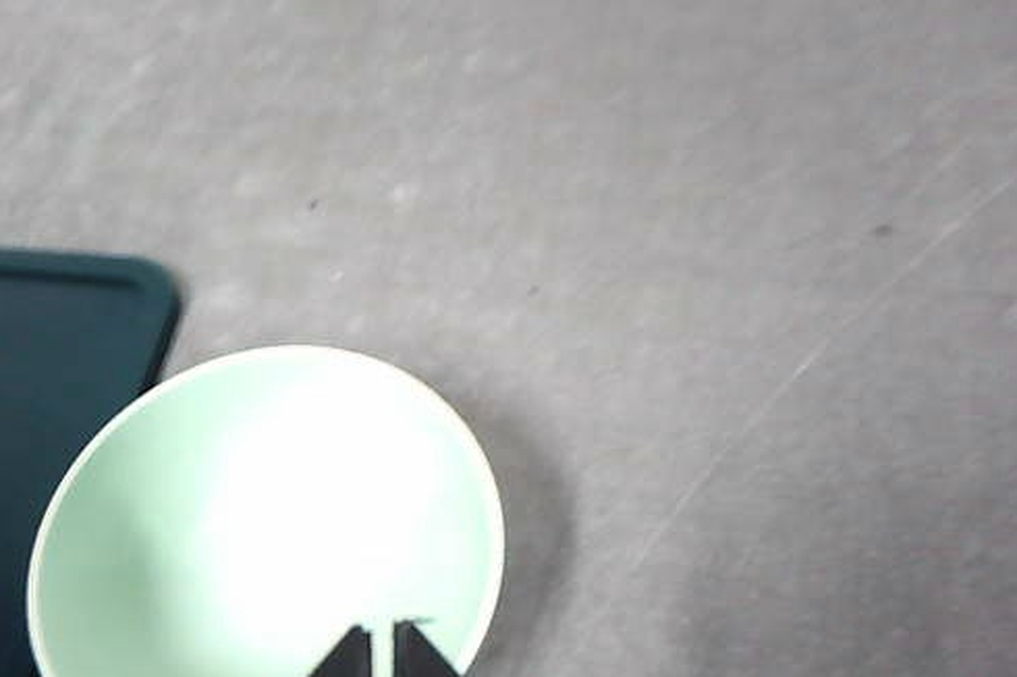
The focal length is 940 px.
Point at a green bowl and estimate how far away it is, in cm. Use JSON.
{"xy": [289, 495], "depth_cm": 33.6}
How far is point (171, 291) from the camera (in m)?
0.383
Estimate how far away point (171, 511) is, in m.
0.327
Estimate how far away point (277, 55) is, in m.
0.465
